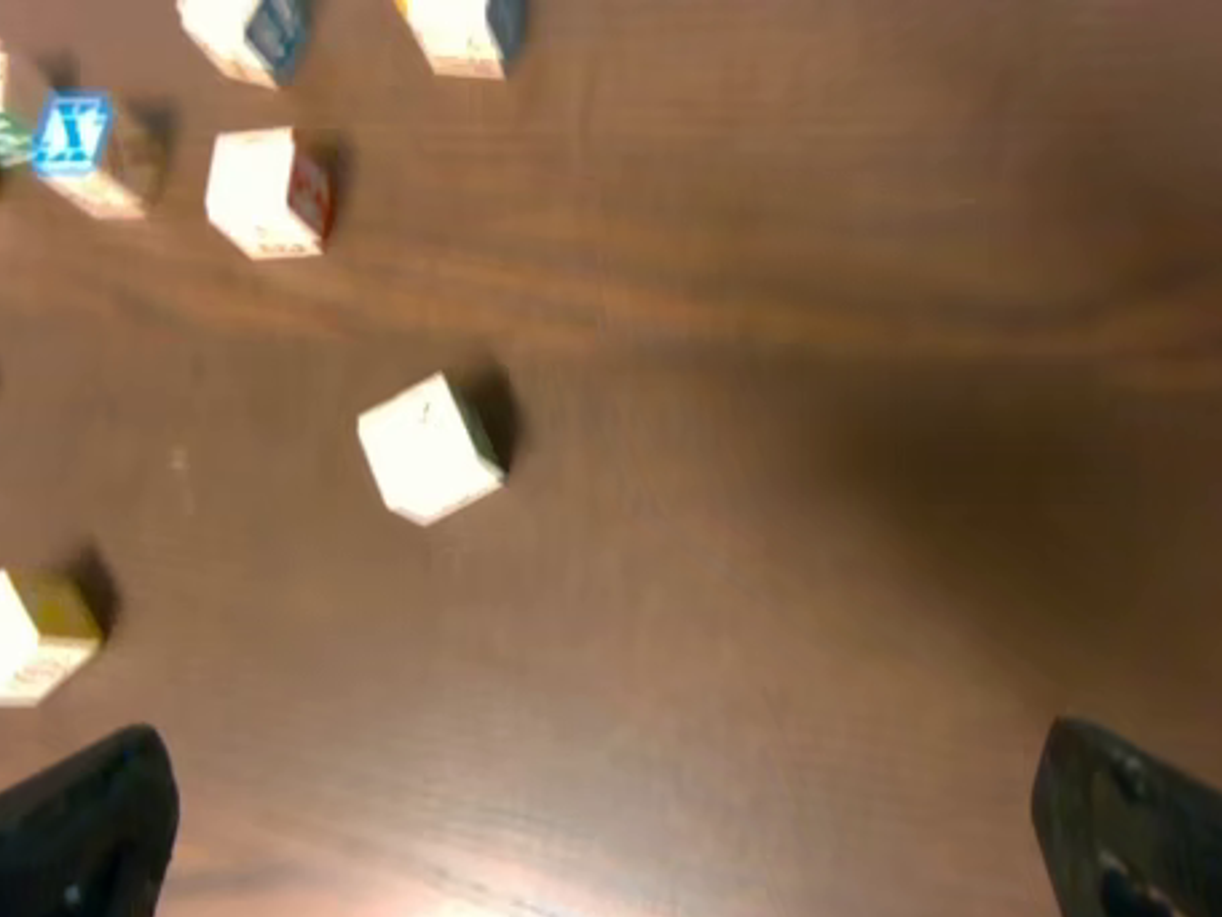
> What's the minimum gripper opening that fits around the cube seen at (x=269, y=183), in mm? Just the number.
42
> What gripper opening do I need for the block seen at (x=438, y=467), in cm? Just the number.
3.5
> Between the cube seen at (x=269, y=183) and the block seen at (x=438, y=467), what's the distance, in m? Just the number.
0.121
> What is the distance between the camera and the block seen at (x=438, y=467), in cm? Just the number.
25.8
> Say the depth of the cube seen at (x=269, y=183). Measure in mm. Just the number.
293
